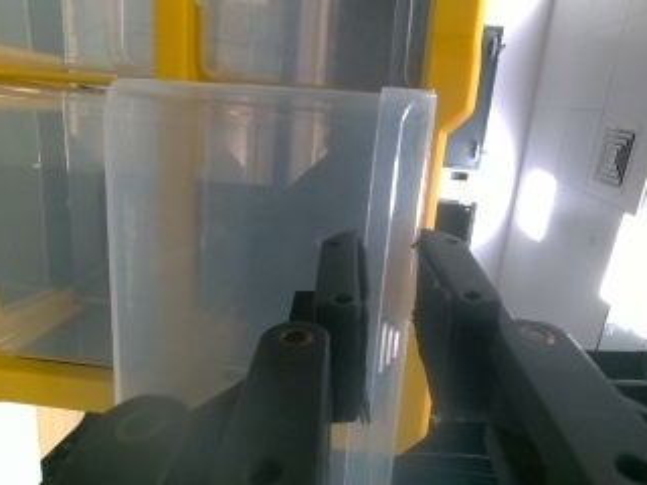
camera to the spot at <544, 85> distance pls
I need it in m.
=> approx. 3.705 m
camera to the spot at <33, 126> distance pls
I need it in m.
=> approx. 0.174 m
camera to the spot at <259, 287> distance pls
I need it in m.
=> approx. 0.140 m
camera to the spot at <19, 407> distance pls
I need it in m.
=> approx. 0.383 m
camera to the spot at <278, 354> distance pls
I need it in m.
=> approx. 0.070 m
